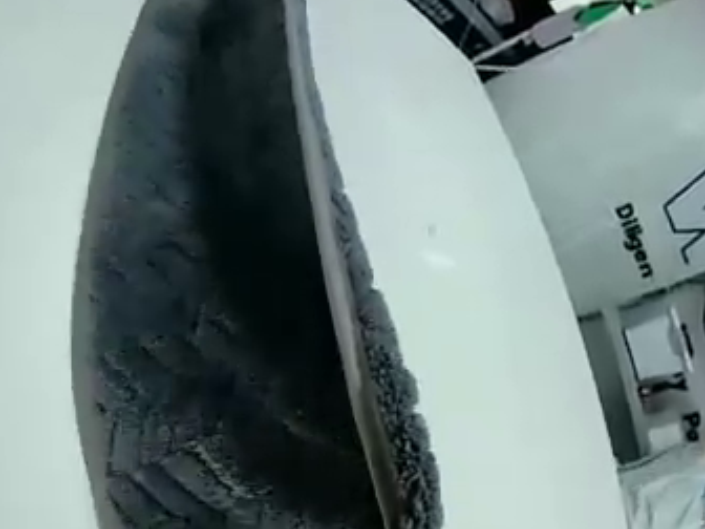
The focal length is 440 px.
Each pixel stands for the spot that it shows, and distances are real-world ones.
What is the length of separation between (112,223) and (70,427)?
10.7 centimetres

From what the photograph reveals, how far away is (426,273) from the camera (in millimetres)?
453

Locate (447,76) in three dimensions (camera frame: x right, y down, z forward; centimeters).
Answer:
(18.9, -41.0, 87.6)

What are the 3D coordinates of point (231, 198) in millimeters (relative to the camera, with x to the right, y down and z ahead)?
(-74, -42, 263)

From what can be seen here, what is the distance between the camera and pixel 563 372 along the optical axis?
26.73 inches

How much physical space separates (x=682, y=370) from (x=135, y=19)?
2058 millimetres

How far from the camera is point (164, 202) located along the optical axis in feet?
0.794

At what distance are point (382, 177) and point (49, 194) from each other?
33.9cm

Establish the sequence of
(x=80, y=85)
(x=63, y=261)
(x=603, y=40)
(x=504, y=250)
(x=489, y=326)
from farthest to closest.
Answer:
1. (x=603, y=40)
2. (x=504, y=250)
3. (x=489, y=326)
4. (x=80, y=85)
5. (x=63, y=261)

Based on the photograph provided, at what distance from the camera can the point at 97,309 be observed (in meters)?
0.192

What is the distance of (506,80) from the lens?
2.538 m

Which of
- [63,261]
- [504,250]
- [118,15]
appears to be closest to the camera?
[63,261]

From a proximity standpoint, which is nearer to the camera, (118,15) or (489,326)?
(118,15)

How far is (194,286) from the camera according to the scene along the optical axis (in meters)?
0.229

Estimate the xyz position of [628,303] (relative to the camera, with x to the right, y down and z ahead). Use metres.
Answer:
(1.406, 0.157, 1.951)

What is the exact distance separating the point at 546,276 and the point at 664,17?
2464mm

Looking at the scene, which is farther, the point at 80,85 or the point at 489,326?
the point at 489,326

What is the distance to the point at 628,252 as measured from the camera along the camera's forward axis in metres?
2.056

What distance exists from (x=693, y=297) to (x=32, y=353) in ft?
8.241

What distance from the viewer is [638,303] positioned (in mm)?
1918

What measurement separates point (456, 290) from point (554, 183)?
2.174 meters

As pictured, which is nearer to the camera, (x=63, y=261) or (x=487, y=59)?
(x=63, y=261)

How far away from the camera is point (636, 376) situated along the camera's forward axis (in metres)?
1.628
